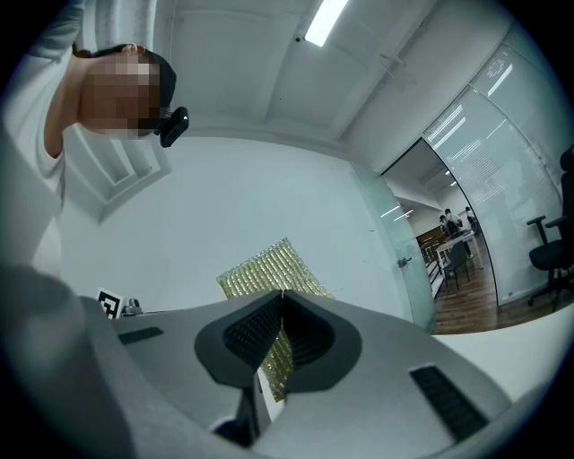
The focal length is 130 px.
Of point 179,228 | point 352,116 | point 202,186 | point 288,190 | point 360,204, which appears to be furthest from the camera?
point 352,116

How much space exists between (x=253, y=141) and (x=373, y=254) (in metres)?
1.670

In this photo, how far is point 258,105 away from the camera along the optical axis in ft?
4.794

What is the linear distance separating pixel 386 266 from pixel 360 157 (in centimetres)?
205.4

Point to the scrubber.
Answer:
(266, 266)

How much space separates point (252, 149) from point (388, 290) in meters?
1.902

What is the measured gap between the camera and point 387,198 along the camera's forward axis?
167.4 centimetres

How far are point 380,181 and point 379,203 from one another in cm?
66.3

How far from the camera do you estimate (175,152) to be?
90.0cm

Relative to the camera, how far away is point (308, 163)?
4.643ft

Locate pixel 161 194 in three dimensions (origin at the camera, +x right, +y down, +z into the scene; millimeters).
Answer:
(-855, -212, 730)

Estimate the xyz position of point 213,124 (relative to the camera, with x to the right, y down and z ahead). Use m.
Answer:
(-0.943, -1.332, 1.408)

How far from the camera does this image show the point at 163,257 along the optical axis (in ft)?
1.964

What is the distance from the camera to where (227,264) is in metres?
0.720

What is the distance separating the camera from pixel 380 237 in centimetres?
130.4

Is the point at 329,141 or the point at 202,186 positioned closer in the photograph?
the point at 202,186

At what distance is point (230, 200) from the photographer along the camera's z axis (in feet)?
2.945

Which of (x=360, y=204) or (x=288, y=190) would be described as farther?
(x=360, y=204)
